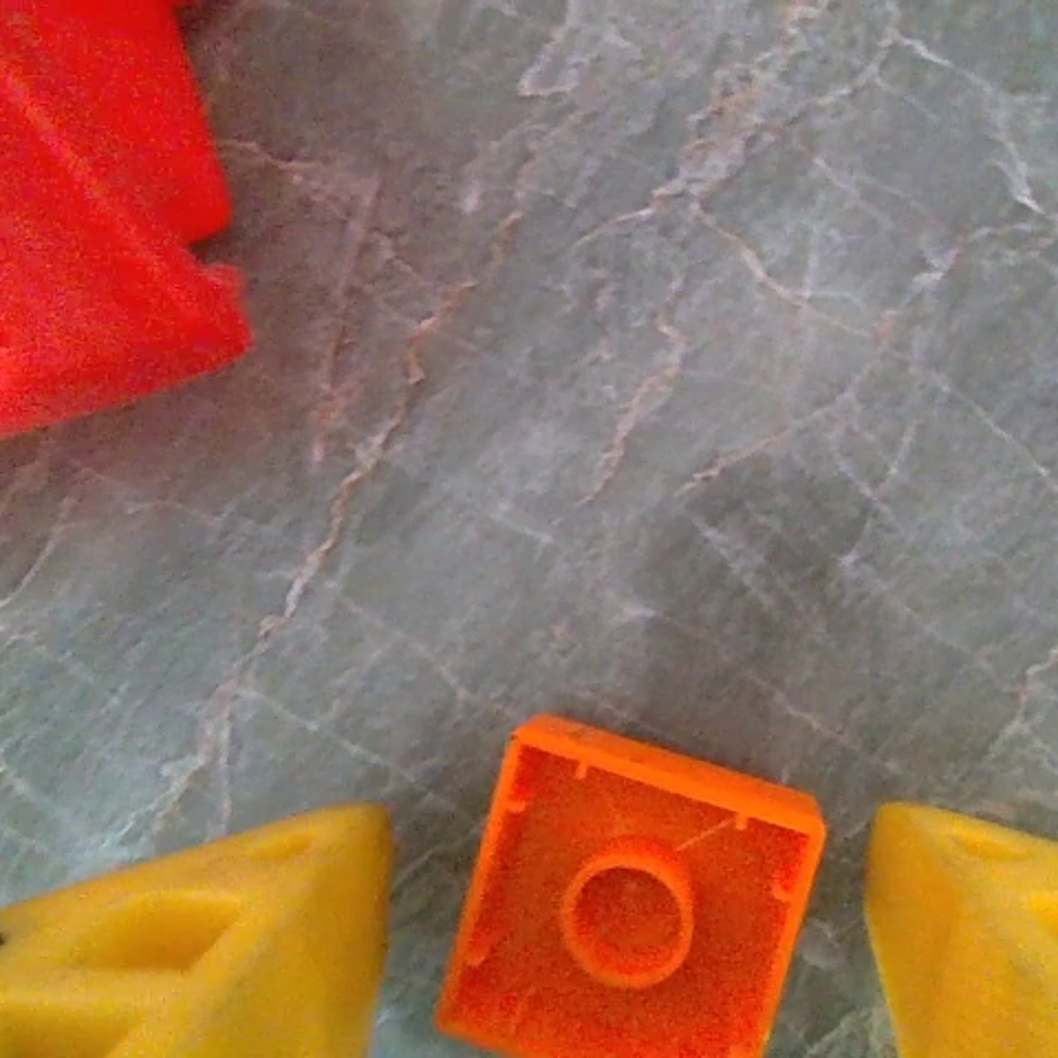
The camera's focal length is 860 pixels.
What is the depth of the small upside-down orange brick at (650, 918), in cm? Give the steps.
Real size ~ 3.2 cm
Endpoints: (475, 871), (789, 956)
Apparent size = sqrt((789 - 475)**2 + (956 - 871)**2) = 325 px
Distance = focal length * real size / apparent size = 860 * 3.2 / 325 = 8.5 cm
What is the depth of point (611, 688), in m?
0.098
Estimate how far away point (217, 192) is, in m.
0.102
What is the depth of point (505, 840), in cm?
8.8
